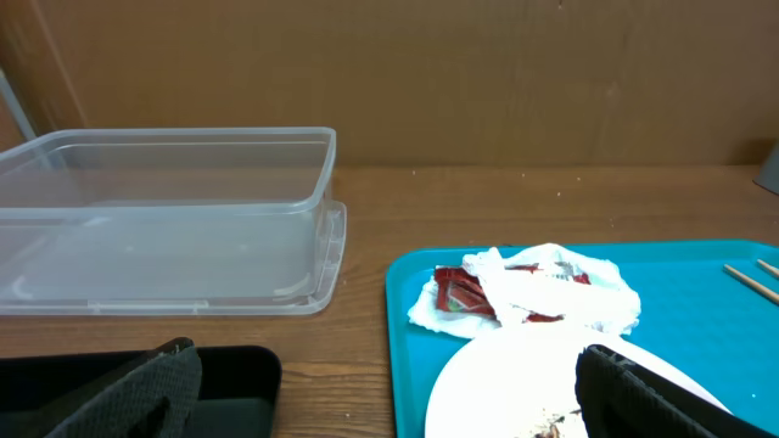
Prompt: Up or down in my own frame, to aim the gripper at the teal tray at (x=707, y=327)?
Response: It's down in the gripper's frame.

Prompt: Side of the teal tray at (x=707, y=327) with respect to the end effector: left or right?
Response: Hmm, right.

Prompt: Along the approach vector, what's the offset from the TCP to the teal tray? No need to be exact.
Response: Around 180mm to go.

